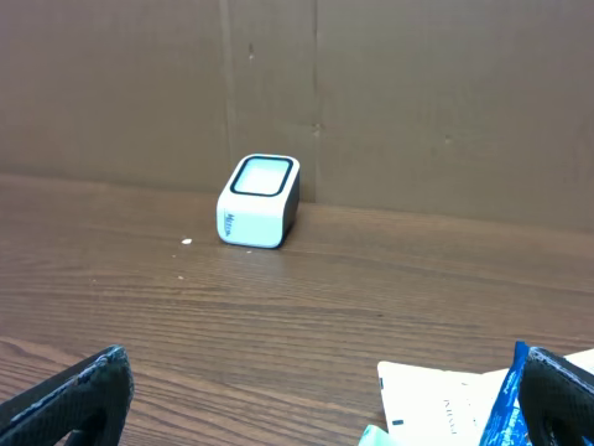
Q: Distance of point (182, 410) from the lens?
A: Around 30.4 centimetres
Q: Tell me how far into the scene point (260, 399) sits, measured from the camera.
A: Around 31.0 centimetres
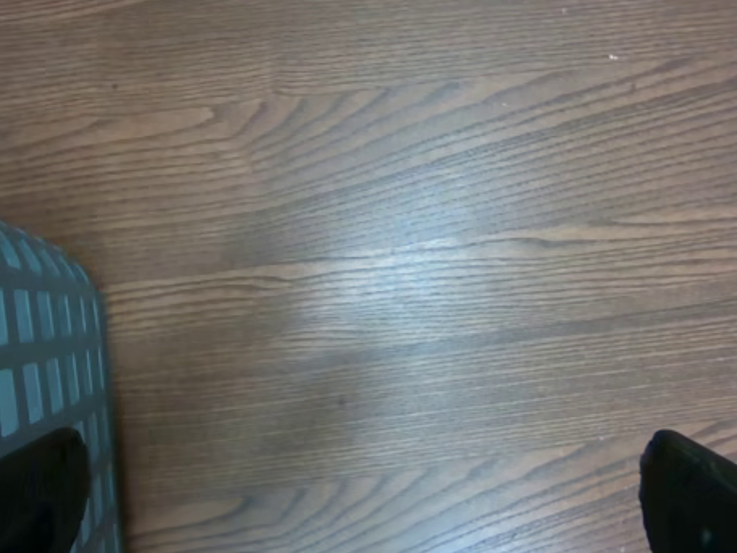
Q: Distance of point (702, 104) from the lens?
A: Around 41.8 centimetres
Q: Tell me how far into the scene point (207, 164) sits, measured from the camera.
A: Around 38.7 centimetres
